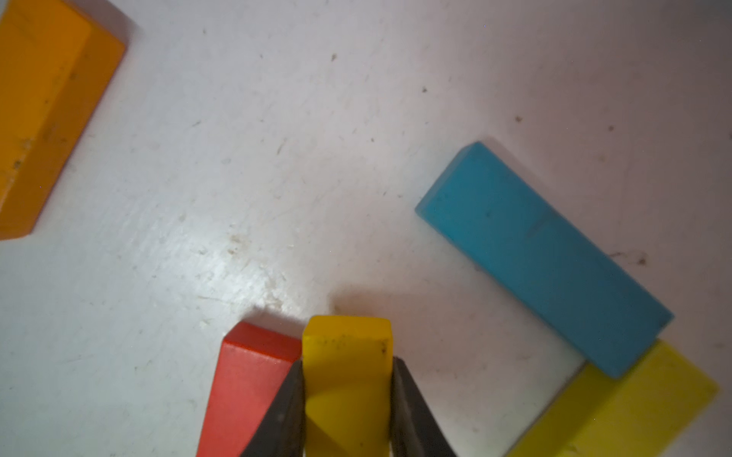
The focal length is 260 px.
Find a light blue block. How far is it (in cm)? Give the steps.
Pixel: (481, 206)
Edges: (443, 172), (648, 348)
Size in pixels = sqrt((648 - 443)^2 + (348 - 172)^2) = 270 px
True size ≈ 9.6 cm
Depth = focal length * true size / size in pixels = 260 * 9.6 / 270 = 9.2 cm
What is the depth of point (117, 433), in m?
0.11
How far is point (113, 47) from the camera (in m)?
0.09
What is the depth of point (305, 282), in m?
0.11
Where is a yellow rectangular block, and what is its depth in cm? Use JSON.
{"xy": [59, 54], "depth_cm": 8.6}
